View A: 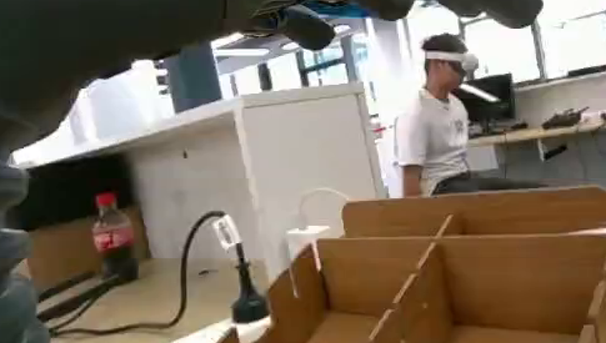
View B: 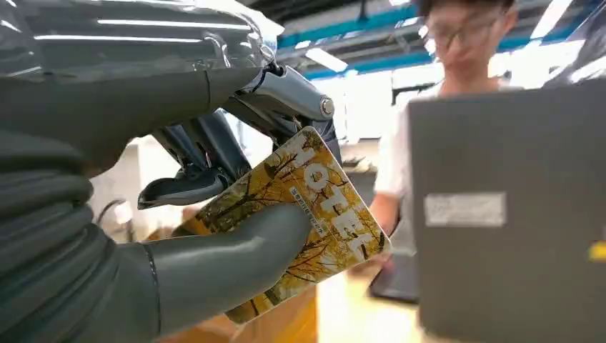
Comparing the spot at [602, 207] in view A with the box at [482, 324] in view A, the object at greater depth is the box at [482, 324] in view A.
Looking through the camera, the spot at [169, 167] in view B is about 64.0 cm away.
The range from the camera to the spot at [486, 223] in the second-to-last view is 31.4 cm.
